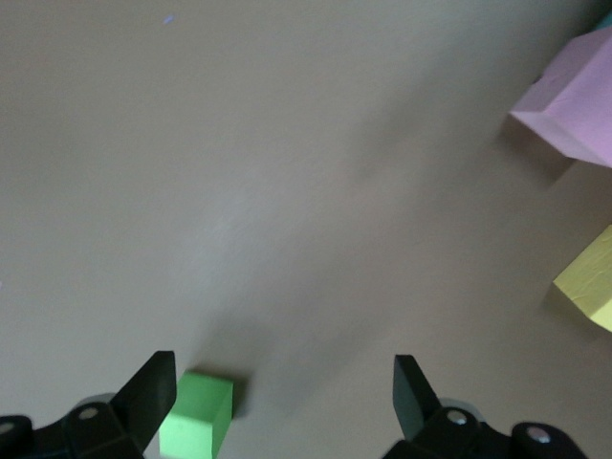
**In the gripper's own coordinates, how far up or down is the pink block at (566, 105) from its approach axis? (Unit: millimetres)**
In the gripper frame, the vertical correction needed to align with the pink block at (566, 105) is 134 mm up.

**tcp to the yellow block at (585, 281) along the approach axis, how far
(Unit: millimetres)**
Close to 128 mm.

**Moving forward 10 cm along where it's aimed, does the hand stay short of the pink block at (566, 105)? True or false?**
false

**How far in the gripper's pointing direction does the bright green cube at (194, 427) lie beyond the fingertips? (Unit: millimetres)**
About 188 mm, forward only.

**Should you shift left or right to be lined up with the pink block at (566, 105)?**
Right, as far as I can tell.

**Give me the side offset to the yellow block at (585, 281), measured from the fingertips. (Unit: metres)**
Estimate: 0.229 m right.

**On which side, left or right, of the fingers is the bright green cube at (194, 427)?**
Left, I think.

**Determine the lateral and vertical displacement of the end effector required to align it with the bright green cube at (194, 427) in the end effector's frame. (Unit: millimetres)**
Move the gripper 103 mm left and 148 mm down.

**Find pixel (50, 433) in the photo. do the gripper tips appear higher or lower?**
In the photo, the gripper tips appear higher than pixel (50, 433).

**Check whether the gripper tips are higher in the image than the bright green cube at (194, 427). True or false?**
True.

